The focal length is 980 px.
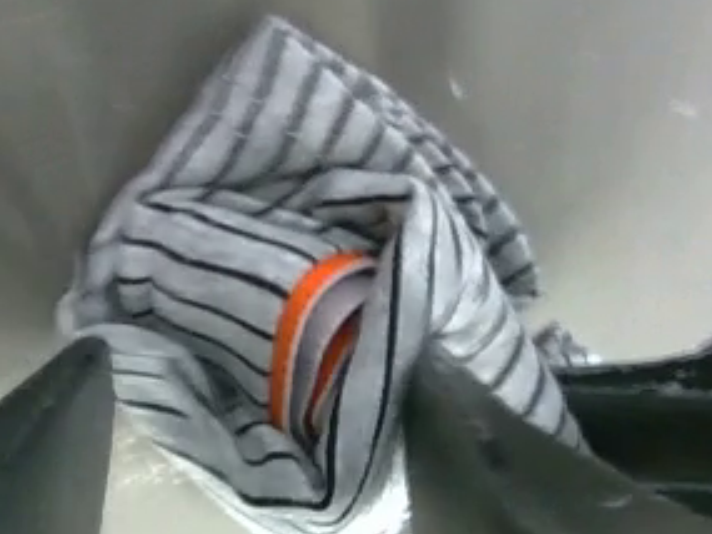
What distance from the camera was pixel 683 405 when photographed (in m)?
0.147

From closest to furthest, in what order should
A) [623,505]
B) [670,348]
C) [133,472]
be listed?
1. [623,505]
2. [133,472]
3. [670,348]

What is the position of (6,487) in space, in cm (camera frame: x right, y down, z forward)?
(-3.2, 2.0, 8.7)

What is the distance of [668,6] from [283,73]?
0.347ft

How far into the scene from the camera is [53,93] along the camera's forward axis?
0.132m

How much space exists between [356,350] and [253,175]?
0.033m

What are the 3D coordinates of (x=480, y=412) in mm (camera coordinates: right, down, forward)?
(14, 16, 113)

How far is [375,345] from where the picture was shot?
130 mm

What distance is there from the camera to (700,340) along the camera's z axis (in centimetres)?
30.3

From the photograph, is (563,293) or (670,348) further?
(670,348)

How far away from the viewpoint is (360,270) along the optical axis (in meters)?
0.134

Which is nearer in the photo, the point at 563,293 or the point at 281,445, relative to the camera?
the point at 281,445

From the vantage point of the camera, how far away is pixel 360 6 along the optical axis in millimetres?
159

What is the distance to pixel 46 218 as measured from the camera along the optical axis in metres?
0.140

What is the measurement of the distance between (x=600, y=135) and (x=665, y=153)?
0.029 m

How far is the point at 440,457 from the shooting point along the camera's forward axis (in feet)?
0.376

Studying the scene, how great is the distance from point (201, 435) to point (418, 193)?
0.154ft

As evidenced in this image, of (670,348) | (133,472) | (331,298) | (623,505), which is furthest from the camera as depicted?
(670,348)

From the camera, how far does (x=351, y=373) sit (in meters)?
0.130

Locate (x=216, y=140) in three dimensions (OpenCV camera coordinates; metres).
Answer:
(-0.021, -0.019, 0.144)

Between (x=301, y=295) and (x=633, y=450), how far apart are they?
57 millimetres

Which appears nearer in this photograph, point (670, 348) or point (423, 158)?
point (423, 158)

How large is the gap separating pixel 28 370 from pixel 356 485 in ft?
0.187
